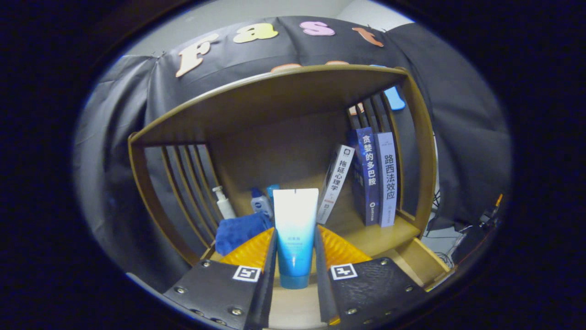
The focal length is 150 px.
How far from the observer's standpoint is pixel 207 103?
7.12 inches

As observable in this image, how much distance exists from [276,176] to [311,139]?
0.641 feet

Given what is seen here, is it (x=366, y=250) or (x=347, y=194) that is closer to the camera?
(x=366, y=250)

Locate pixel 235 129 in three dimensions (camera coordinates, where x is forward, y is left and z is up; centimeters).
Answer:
(42.6, 19.2, 15.1)

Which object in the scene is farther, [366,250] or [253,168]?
[253,168]

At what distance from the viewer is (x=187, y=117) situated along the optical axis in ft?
0.645

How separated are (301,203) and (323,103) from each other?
344mm

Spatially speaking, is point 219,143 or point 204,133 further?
point 219,143

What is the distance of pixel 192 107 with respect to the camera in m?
0.171

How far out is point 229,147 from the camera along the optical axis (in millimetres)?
503

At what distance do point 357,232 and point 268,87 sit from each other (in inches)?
15.75

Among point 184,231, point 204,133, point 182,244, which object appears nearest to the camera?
point 182,244

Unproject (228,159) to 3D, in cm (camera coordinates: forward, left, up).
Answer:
(51.0, 25.0, 5.0)

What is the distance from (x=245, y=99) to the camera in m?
0.219

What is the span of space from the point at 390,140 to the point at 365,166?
3.27 inches

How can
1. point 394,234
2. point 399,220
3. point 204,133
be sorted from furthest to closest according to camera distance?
point 204,133, point 399,220, point 394,234

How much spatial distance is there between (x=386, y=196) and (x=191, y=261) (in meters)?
0.475

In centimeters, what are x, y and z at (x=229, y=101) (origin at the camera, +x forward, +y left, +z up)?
(20.8, 11.3, 13.3)

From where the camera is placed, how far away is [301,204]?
134mm

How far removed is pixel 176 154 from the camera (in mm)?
302

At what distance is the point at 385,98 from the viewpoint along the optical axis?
257mm

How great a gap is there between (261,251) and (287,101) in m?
0.311

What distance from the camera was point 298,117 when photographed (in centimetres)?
49.7
